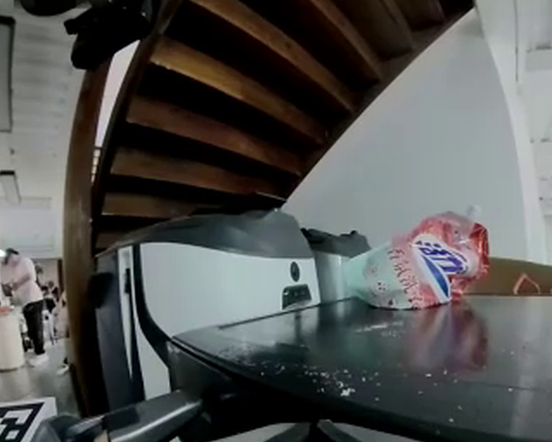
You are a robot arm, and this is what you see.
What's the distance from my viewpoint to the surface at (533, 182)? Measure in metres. Depth: 1.44 m.
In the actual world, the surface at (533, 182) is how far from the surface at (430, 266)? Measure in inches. Roughly 79 in in a straight line.
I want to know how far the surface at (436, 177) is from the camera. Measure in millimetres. It's roughly 1411 mm from the lens.
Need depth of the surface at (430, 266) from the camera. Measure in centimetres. Around 38 cm.
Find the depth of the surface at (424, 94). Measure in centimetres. 148 cm or so.
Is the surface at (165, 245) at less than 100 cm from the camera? yes
